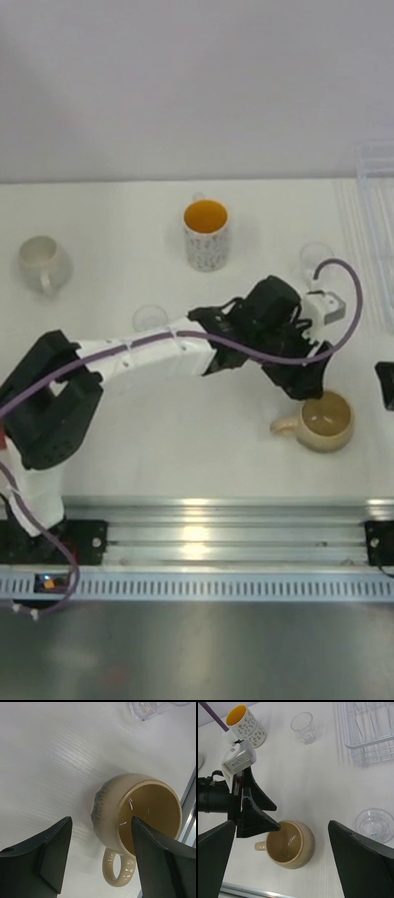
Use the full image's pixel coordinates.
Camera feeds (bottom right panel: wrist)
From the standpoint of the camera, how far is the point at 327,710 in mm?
509

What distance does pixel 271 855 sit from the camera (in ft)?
1.054

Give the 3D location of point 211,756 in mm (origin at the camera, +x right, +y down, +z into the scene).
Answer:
(-374, -194, 679)

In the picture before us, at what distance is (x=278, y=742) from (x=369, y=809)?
36.2cm

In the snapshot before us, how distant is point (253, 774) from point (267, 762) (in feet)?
0.204

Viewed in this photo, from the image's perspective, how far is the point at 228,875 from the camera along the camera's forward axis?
1.437ft

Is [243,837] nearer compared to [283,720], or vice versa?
[243,837]

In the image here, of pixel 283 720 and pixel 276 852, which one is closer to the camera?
pixel 276 852

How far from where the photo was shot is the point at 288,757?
505 millimetres

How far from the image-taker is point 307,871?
363 millimetres

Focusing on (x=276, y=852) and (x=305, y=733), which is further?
(x=305, y=733)

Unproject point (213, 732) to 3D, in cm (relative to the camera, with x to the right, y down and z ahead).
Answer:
(-40.1, -32.9, 74.8)

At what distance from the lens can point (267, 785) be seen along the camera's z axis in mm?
497

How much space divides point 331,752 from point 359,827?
21.8 centimetres

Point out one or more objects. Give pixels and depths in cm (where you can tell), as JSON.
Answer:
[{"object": "dish rack", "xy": [375, 739]}, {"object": "desk", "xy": [317, 783], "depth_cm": 43.1}, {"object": "tumbler", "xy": [302, 726], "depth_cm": 46.8}]

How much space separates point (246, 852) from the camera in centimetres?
44.2

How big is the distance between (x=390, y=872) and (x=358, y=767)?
1.229 ft

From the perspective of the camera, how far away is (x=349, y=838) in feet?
0.343
